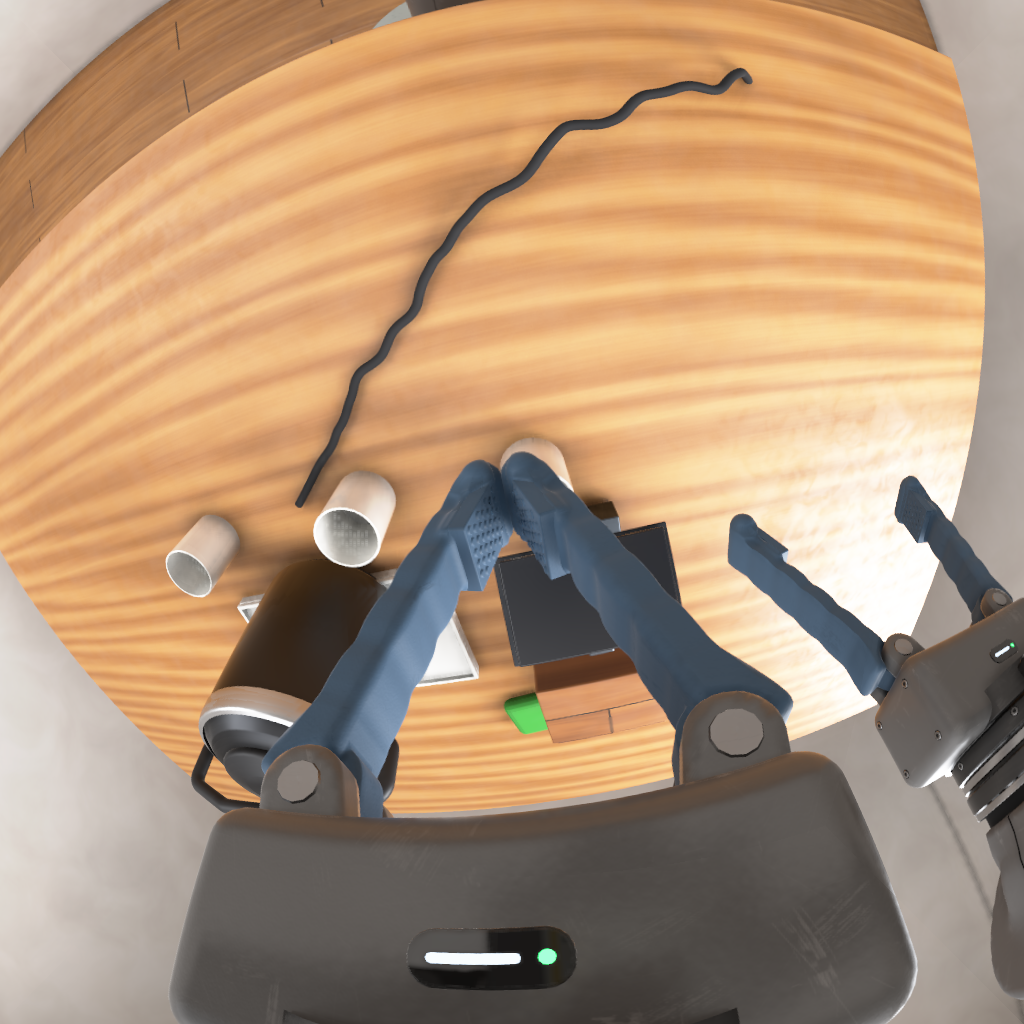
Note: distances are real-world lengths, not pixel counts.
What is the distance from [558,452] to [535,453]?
40 millimetres

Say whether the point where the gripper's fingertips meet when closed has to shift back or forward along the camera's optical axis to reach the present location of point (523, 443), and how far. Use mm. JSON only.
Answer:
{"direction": "forward", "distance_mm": 291}

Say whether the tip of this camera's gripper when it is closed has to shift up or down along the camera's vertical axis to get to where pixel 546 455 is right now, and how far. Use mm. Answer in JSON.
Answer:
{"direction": "up", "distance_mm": 47}

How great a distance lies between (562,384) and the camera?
1.475 feet

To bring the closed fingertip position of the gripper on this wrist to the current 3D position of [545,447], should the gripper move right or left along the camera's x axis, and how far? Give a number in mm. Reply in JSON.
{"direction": "right", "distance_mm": 35}

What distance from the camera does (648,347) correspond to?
1.413 feet

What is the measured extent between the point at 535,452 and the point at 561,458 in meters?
0.035

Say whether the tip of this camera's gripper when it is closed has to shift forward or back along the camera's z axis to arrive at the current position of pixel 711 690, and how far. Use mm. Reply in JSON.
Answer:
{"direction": "back", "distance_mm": 102}

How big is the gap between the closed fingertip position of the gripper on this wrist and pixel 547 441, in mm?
310

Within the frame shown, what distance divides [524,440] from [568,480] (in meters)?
0.078

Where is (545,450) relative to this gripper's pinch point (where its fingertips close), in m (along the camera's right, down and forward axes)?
(0.035, -0.053, 0.275)

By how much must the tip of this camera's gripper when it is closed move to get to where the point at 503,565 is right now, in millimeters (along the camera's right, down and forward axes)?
(-6, 54, 228)

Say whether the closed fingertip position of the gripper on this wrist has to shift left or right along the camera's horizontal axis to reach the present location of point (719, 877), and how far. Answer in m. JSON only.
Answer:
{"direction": "right", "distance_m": 0.025}

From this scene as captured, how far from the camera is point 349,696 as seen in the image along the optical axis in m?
0.089

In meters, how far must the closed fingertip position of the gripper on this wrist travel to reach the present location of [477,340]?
0.296

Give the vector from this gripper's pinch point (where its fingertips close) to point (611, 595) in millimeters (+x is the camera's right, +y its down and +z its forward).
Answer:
(25, 27, -71)

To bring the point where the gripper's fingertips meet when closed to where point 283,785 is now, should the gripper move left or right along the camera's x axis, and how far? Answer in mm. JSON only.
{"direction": "left", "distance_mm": 40}

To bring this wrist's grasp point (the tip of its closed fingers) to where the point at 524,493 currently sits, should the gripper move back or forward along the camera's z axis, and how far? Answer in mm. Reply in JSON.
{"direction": "back", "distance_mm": 30}

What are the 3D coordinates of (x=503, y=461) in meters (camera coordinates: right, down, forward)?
(-0.009, -0.051, 0.470)

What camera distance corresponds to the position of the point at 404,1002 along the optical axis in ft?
0.097
